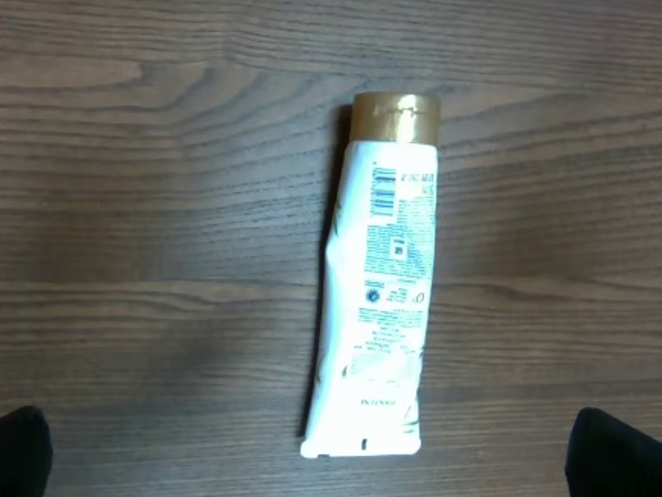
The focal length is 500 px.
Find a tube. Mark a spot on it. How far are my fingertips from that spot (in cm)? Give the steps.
Where the fingertips would meet: pixel (295, 436), depth ≈ 9.5 cm
Tube: pixel (362, 424), depth ≈ 28.6 cm
Ahead = object depth − fingertip depth = 28.6 − 9.5 = 19.1 cm
Right of the fingertips ≈ 3.6 cm
Down from the fingertips ≈ 6.1 cm
Total distance = √(ahead² + right² + down²) = √(19.1² + 3.6² + 6.1²) = 20.4 cm
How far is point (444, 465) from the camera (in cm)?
32.1
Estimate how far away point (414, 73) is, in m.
0.296
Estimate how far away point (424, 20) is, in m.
0.295
